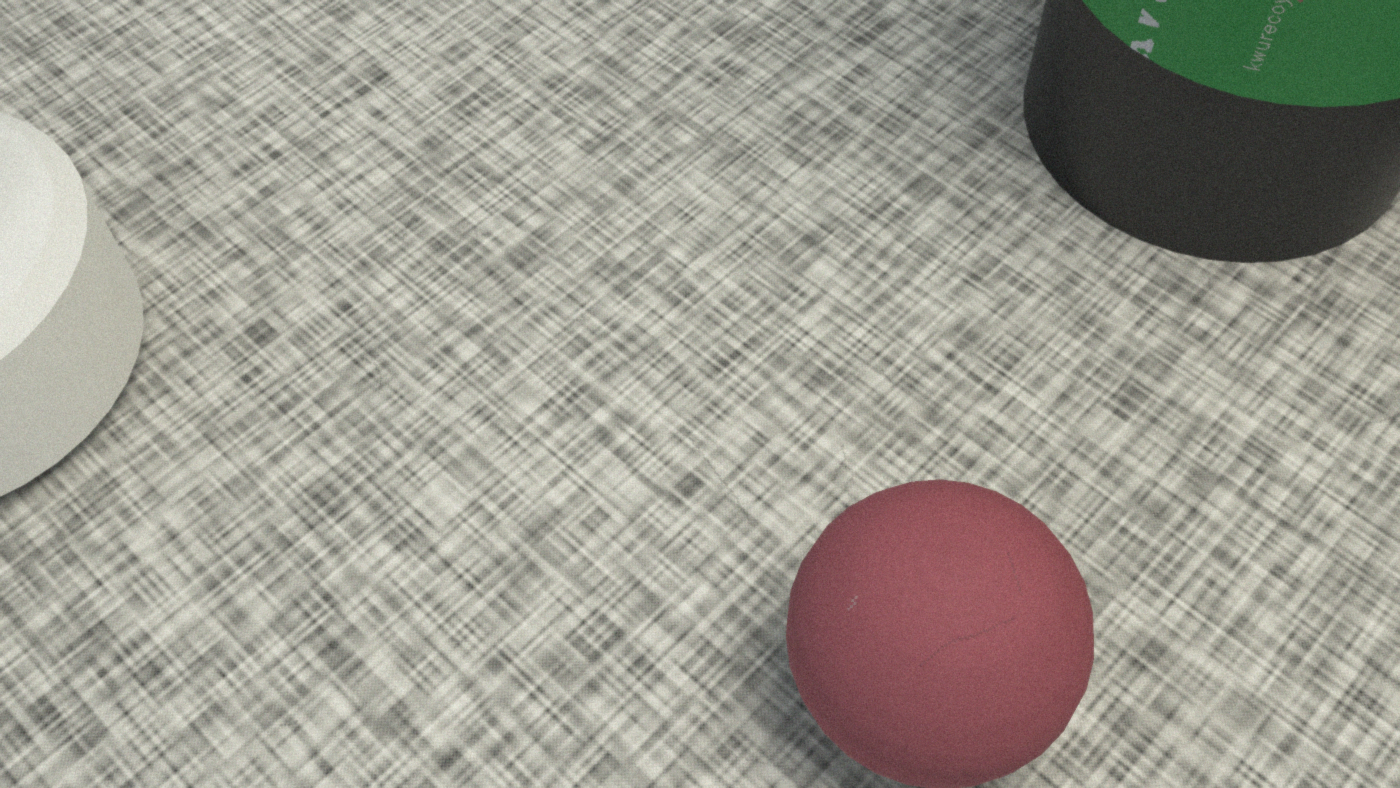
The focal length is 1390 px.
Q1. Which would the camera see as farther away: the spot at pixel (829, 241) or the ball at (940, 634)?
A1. spot at pixel (829, 241)

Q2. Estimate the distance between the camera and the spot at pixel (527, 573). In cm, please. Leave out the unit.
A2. 22.7

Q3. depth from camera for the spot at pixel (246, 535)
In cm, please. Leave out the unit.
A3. 23.2

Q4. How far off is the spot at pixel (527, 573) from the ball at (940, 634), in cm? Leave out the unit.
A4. 7.8

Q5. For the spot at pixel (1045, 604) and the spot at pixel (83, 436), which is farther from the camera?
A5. spot at pixel (83, 436)

